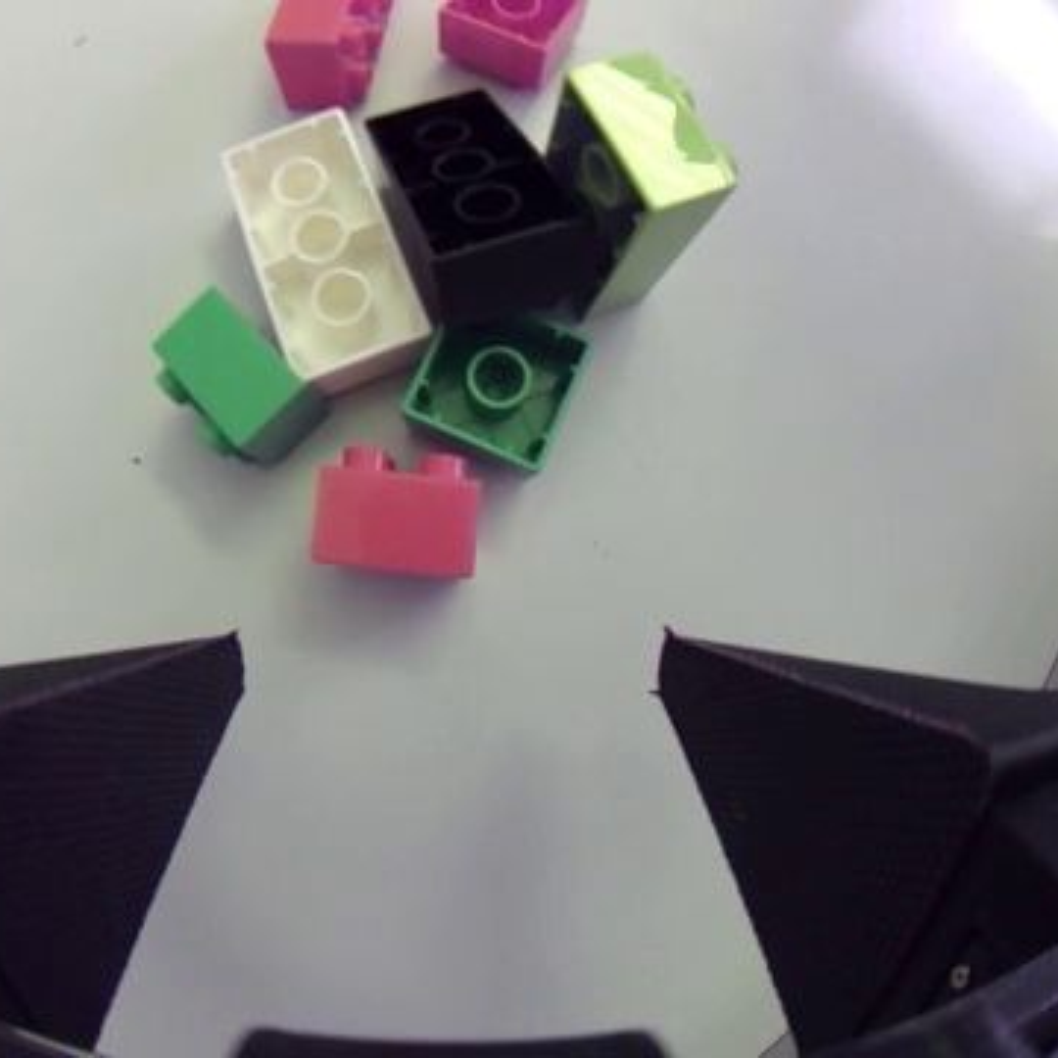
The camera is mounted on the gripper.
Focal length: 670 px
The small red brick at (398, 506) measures 2.0 centimeters across.
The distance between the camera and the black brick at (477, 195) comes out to 12.7 centimeters.
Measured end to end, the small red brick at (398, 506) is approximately 3.2 centimeters.
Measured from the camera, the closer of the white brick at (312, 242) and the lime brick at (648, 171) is the lime brick.
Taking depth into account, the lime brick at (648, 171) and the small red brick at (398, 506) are 7.6 centimeters apart.
